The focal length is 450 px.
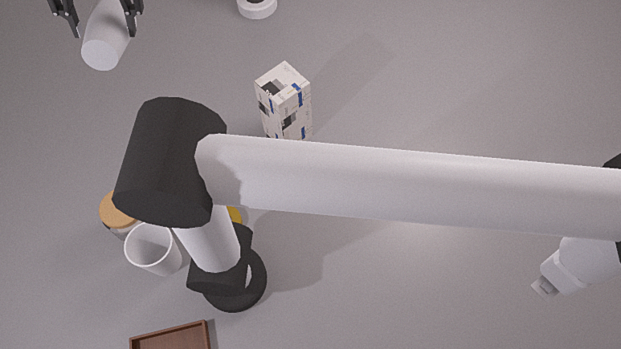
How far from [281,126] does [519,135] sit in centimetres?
51.0

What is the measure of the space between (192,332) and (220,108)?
49.3 cm

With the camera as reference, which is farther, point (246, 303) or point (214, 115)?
point (246, 303)

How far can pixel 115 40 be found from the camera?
0.624 m

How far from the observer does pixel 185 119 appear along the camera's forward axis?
42.9 centimetres

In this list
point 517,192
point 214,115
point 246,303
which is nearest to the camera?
point 517,192

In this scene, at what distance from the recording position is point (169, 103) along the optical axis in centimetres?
43.3

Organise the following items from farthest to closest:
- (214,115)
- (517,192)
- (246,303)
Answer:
1. (246,303)
2. (214,115)
3. (517,192)

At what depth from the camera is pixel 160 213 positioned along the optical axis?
1.429 feet

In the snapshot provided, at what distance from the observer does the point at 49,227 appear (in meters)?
0.909

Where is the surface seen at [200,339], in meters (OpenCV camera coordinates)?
(-0.195, 0.293, 0.794)

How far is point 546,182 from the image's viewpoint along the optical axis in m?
0.422

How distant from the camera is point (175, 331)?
0.802 meters

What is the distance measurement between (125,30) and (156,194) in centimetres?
36.8

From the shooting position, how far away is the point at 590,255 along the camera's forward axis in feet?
1.722

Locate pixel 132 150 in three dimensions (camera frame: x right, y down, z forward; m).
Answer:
(-0.166, -0.022, 0.419)

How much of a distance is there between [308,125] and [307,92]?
0.352 feet

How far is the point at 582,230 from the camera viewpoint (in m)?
0.430

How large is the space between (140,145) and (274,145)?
123 millimetres

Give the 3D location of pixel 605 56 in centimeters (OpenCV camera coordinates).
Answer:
(68.0, -27.2, 107.0)

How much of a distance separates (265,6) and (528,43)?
25.16 inches
